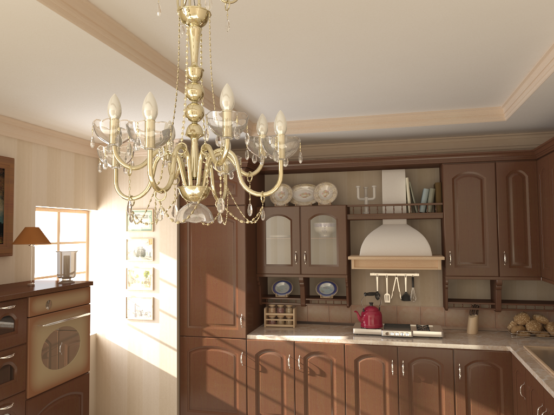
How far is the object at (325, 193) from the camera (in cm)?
428.3
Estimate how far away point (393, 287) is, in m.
4.245
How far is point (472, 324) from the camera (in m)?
3.944
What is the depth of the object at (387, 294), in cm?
426.8
